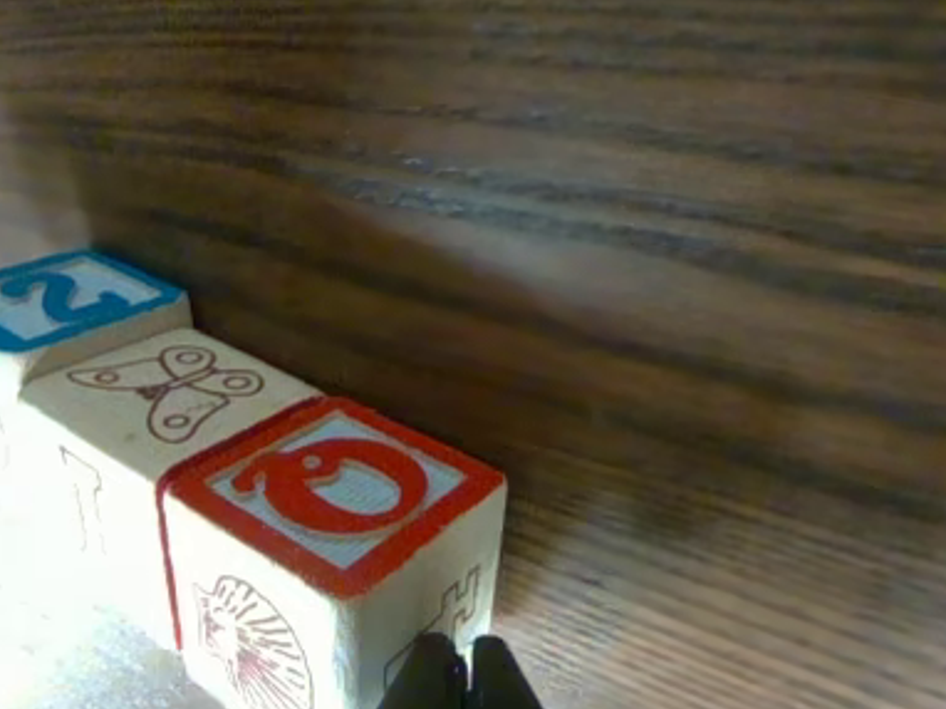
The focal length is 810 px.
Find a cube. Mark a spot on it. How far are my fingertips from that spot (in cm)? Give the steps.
Where the fingertips would meet: at (454, 674), depth ≈ 9.5 cm
Cube: at (333, 516), depth ≈ 9.0 cm
Forward = object depth - fingertip depth = 9.0 - 9.5 = -0.5 cm
Right of the fingertips ≈ -1.4 cm
Down from the fingertips ≈ -1.9 cm
Total distance = √(forward² + right² + down²) = √((-0.5)² + (-1.4)² + (-1.9)²) = 2.4 cm
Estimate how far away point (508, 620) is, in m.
0.113
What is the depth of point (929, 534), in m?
0.075
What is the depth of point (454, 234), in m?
0.094
